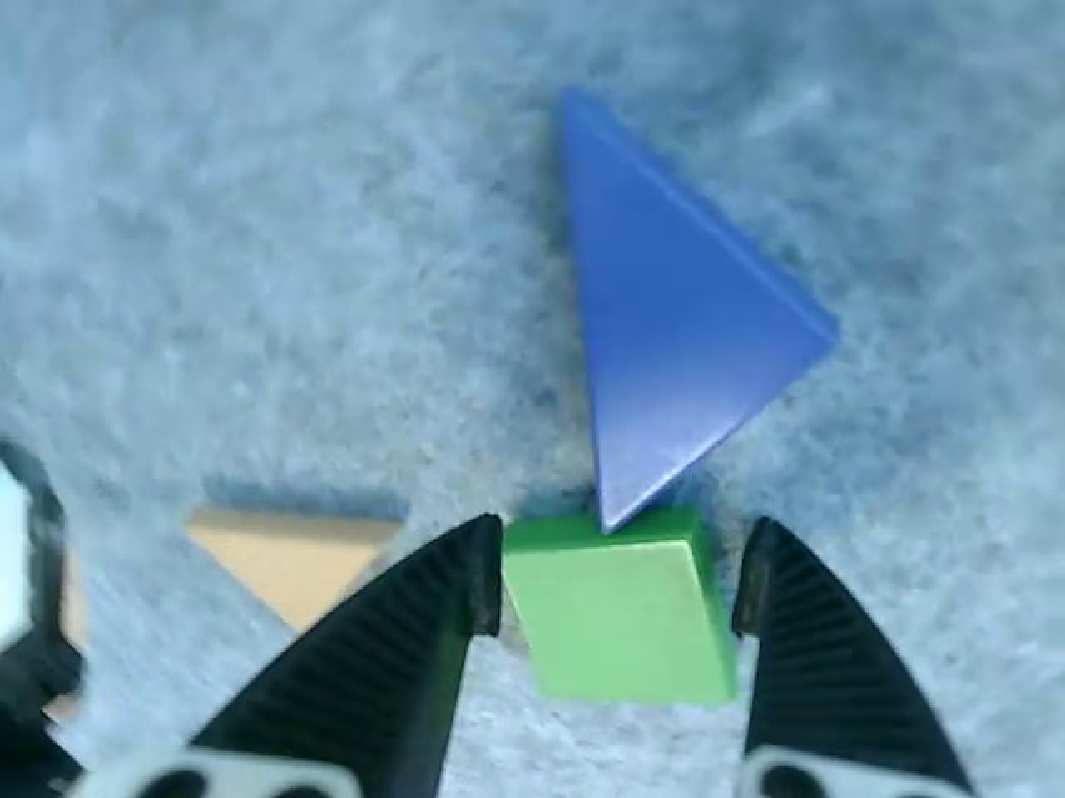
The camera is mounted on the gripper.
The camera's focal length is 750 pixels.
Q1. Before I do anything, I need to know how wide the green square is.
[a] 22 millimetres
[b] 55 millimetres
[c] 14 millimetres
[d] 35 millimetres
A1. d

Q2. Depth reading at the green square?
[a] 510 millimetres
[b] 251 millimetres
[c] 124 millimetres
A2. c

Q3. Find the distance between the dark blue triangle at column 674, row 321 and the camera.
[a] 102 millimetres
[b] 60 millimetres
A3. a

